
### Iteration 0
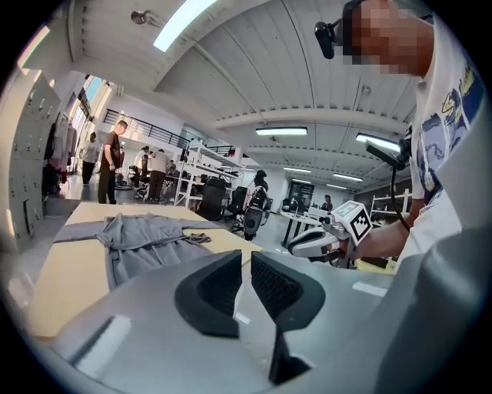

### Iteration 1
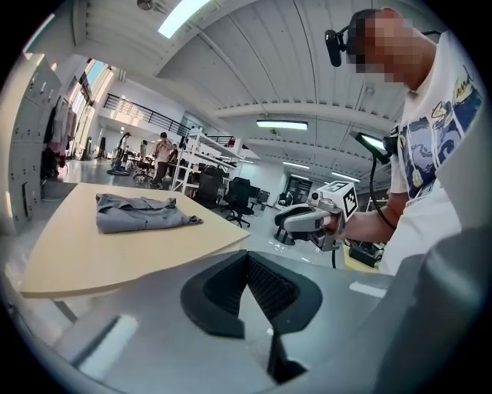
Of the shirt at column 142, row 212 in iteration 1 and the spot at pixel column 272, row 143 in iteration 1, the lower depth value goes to the shirt at column 142, row 212 in iteration 1.
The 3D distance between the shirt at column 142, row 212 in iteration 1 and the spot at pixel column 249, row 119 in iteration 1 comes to 3.5 meters.
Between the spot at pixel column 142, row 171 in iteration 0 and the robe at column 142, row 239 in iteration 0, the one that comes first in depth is the robe at column 142, row 239 in iteration 0.
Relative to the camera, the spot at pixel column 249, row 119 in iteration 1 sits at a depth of 3.0 meters.
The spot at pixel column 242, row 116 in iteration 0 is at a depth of 2.5 meters.
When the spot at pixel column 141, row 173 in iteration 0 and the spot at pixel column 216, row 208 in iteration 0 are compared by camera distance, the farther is the spot at pixel column 141, row 173 in iteration 0.
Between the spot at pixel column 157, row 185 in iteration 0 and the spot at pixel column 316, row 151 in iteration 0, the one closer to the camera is the spot at pixel column 157, row 185 in iteration 0.
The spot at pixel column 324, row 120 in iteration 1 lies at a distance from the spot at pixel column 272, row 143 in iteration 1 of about 2.2 meters.
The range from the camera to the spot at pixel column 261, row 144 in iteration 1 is 4.3 meters.
